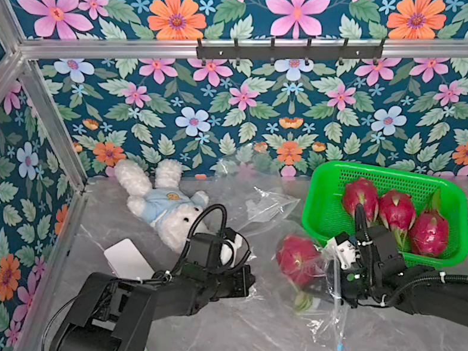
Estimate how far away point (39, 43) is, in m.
0.947
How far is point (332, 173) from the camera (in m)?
1.133
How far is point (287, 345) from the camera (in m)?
0.921
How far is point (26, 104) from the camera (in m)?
1.022
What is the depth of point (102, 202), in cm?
118.3
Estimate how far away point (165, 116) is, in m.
1.097
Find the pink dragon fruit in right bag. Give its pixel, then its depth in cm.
(397, 209), 104.5 cm
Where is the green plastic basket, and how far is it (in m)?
(325, 213), 1.140 m
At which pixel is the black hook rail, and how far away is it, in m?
(236, 51), 0.927 m
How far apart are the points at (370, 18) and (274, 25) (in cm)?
20.1
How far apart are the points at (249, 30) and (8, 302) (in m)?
0.785
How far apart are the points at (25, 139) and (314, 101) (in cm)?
68.6
